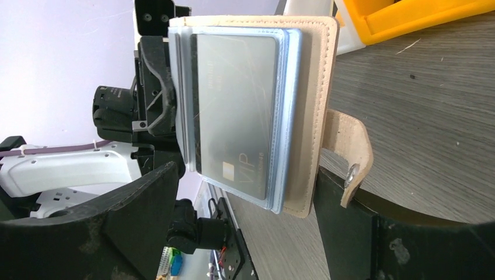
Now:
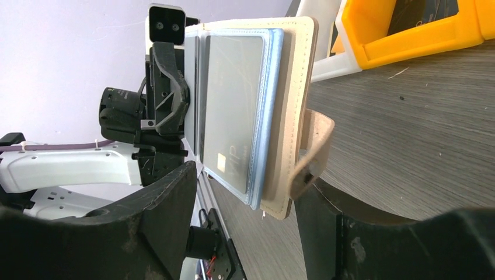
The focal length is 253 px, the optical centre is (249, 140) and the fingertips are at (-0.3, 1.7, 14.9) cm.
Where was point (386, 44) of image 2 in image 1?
[392, 13]
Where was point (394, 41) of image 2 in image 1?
[402, 8]
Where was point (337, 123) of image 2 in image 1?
[341, 107]
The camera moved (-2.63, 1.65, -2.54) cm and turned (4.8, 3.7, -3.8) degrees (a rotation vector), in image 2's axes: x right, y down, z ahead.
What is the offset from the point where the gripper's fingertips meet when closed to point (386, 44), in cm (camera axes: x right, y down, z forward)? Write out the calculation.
Same point in image 1: (392, 13)
Lens distortion: small
Without the rotation = (392, 13) rotated by (-4.8, -3.7, 3.8) degrees = (373, 51)
Parallax in x = 373 - 386 = -13 px
Pixels from centre = 373 - 249 = 124 px
Depth = (focal length * move right - pixels from centre * move ahead) / parallax = (253 * (-2.63) - 124 * (-2.54)) / (-13) = (-665.39 - (-314.96)) / (-13) = -350.43 / (-13) = 27.0 cm
Right of the camera: about 14.8 cm
Down from the camera: about -10.3 cm
Offset = (right, down, depth) - fingertips = (14.8, -10.3, 27.0) - (-0.3, 1.7, 14.9) = (15.1, -12.0, 12.1) cm
Would the fingertips close on that exact spot? no
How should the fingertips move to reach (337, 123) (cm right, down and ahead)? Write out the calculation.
Same point in image 1: (341, 107)
Lens distortion: small
Without the rotation = (341, 107) rotated by (-4.8, -3.7, 3.8) degrees = (324, 134)
Parallax in x = 324 - 337 = -13 px
Pixels from centre = 324 - 249 = 75 px
Depth = (focal length * move right - pixels from centre * move ahead) / parallax = (253 * (-2.63) - 75 * (-2.54)) / (-13) = (-665.39 - (-190.5)) / (-13) = -474.89 / (-13) = 36.5 cm
Right of the camera = (x - centre x) * depth / focal length = (337 - 249) * 36.5 / 253 = 12.7 cm
Down from the camera = (y - centre y) * depth / focal length = (123 - 140) * 36.5 / 253 = -2.5 cm
Offset = (right, down, depth) - fingertips = (12.7, -2.5, 36.5) - (-0.3, 1.7, 14.9) = (13.0, -4.2, 21.6) cm
Would the fingertips close on that exact spot? no
